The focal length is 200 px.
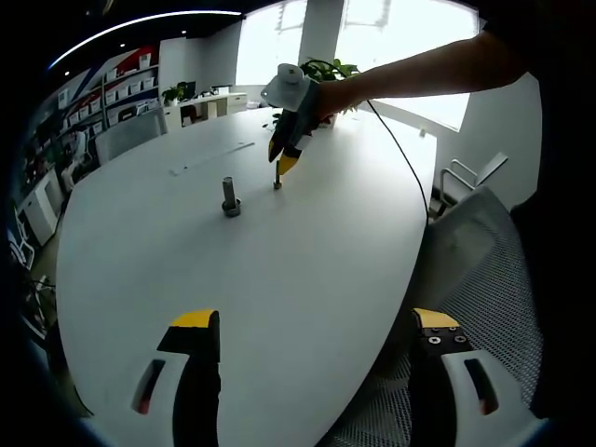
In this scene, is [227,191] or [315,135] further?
[315,135]

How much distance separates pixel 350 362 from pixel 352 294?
8.8 cm

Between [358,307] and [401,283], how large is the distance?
0.267ft

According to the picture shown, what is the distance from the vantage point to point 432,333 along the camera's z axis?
7.4 centimetres

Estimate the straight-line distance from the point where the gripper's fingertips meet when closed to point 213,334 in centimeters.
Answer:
6.2

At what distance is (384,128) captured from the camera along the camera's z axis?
1153mm

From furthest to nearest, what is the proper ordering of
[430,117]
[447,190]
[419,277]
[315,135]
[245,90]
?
[245,90] → [430,117] → [447,190] → [315,135] → [419,277]

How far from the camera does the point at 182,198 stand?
0.345 metres

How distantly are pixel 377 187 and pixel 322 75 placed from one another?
26.73 inches

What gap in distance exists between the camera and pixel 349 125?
1.017 meters

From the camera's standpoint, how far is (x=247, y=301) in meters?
0.213

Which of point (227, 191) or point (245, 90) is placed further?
point (245, 90)

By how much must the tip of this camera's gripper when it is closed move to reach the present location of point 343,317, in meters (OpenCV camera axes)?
(0.036, 0.046, 0.096)

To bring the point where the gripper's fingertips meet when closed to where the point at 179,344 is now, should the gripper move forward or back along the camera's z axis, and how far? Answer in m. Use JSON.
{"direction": "back", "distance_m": 0.051}

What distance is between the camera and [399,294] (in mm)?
239

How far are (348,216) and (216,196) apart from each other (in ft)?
0.857

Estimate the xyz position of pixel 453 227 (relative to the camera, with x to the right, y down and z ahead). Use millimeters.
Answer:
(266, 0, 295)

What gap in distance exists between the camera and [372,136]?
87.6 centimetres

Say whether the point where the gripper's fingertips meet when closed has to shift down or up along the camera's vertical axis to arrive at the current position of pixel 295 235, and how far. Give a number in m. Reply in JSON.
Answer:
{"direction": "up", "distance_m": 0.047}

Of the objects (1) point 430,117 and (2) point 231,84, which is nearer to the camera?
(1) point 430,117

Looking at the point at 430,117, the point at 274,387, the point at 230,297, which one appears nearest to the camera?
the point at 274,387

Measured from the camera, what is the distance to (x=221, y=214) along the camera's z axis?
1.052 ft

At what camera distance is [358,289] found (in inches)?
9.54

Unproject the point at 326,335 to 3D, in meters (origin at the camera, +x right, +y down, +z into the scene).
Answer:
(0.019, 0.118, 0.193)

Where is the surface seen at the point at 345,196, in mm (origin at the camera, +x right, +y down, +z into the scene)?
(77, -67, 406)

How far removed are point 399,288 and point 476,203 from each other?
0.221 meters

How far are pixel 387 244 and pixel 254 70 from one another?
13.004 ft
